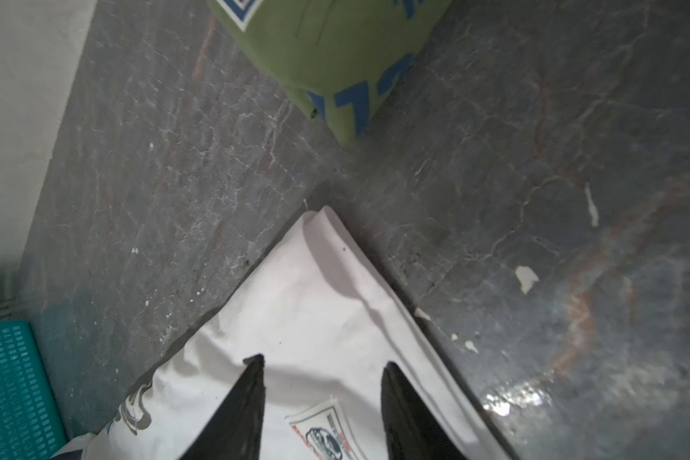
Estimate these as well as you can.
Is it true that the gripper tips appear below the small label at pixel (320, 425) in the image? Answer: No.
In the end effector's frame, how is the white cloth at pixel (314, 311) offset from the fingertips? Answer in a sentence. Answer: You'd move 1.0 cm left, 2.6 cm down and 5.4 cm forward.
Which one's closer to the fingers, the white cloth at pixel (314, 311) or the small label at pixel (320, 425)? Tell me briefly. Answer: The white cloth.
